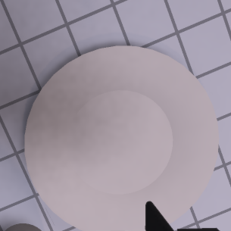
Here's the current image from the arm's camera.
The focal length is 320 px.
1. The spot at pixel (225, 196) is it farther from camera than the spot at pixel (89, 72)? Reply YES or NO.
YES
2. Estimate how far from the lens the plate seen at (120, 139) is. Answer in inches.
10.8 in
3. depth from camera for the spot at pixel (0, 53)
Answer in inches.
10.0 in
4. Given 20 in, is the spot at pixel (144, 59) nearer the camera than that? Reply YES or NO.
YES
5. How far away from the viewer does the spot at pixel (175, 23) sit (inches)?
10.8 in
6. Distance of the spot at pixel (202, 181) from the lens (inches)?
11.0 in
